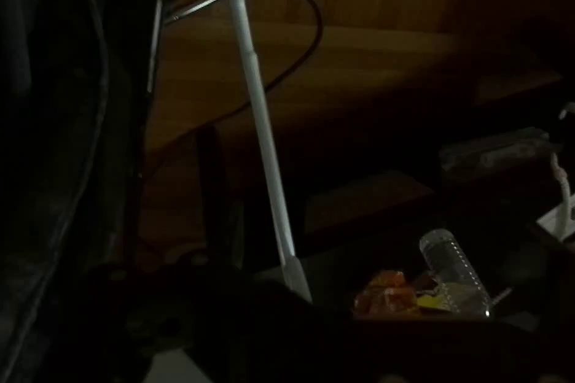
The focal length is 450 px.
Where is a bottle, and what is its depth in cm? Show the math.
Position in the image: (461, 290)
Opposite edges: (438, 285), (472, 267)
Size in pixels = sqrt((472 - 438)^2 + (285 - 267)^2) = 38 px
True size ≈ 6.4 cm
Depth = focal length * true size / size in pixels = 450 * 6.4 / 38 = 75.8 cm
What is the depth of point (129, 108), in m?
0.66
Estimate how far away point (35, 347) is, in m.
0.42
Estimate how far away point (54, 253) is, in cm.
44.1
